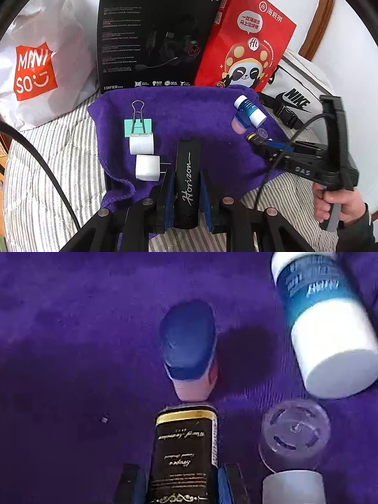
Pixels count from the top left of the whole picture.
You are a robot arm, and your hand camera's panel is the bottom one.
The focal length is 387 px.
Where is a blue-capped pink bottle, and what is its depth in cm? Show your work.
Position in the image: (189, 349)
Endpoints: (162, 353), (215, 350)
Span in the image = √((215 − 162)² + (353 − 350)²) = 53 px
True span ≈ 2.1 cm
Distance = focal length × true span ÷ span in the image = 387 × 2.1 ÷ 53 = 15.3 cm
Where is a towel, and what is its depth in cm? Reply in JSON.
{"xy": [61, 340], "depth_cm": 20.7}
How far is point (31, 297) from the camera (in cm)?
23.5
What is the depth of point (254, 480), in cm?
14.7
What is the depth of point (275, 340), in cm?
18.5
